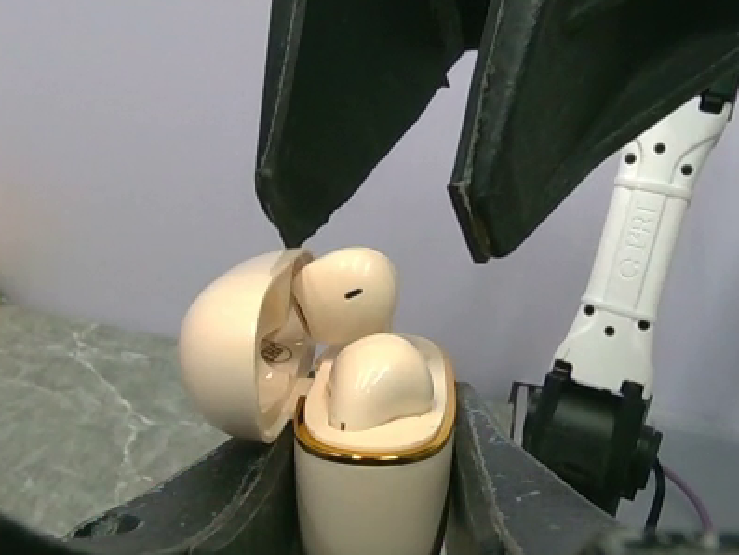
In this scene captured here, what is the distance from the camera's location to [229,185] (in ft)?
2.696

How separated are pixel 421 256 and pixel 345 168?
0.656 m

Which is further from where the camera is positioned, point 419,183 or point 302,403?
point 419,183

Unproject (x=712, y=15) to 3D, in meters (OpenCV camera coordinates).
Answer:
(0.065, -0.049, 0.135)

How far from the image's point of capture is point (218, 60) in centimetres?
78.8

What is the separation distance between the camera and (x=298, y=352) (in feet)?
0.360

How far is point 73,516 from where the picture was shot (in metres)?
0.524

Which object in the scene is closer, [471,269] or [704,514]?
[704,514]

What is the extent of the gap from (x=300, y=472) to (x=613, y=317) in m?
0.389

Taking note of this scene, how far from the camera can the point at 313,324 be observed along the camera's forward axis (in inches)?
4.63

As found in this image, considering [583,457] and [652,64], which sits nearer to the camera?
[652,64]

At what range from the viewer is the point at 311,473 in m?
0.095

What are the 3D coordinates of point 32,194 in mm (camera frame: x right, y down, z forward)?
(-395, -97, 884)

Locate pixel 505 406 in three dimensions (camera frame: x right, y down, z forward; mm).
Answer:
(147, 139, 773)

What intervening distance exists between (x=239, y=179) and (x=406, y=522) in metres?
0.750

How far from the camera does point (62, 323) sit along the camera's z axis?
2.788 feet

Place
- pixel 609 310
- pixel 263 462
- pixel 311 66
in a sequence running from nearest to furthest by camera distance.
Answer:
pixel 263 462
pixel 311 66
pixel 609 310

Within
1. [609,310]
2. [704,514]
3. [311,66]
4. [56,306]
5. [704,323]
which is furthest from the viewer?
[56,306]

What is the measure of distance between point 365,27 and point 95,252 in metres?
0.810

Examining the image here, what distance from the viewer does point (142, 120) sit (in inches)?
32.54

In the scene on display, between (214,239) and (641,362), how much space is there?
20.95 inches

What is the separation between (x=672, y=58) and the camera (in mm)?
133
